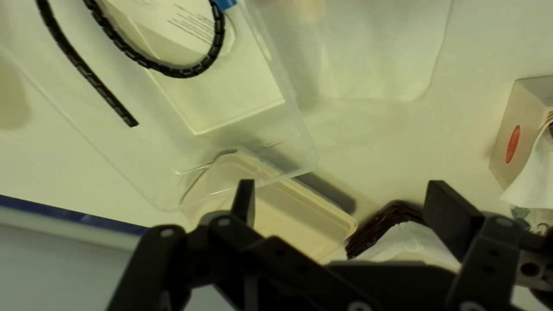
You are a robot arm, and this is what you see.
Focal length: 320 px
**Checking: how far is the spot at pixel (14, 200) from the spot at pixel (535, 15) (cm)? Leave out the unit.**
79.5

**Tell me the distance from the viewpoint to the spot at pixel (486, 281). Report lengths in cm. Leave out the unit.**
7.9

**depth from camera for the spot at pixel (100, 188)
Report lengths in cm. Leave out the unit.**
52.5

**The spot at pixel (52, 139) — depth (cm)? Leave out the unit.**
46.5

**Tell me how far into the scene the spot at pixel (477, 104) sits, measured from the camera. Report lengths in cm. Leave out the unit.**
37.5

